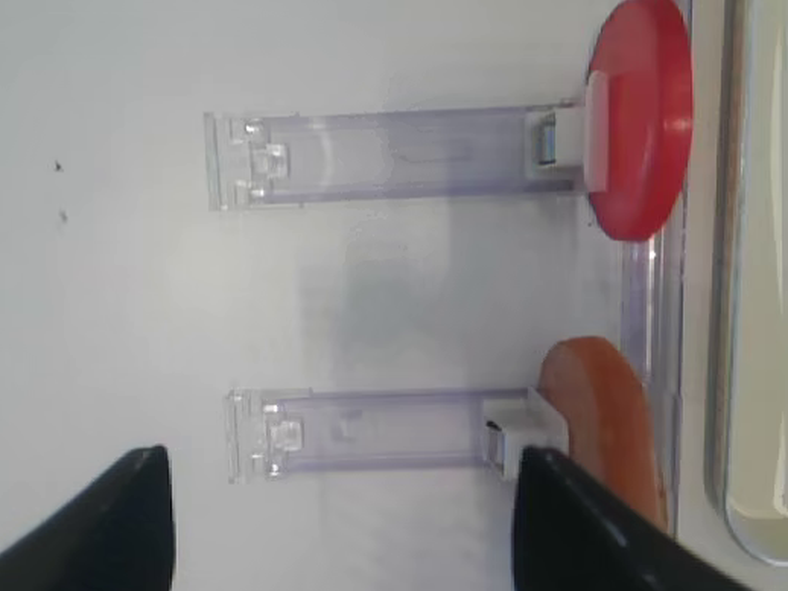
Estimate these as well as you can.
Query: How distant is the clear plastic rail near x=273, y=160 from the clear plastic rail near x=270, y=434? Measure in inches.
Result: ~4.5 inches
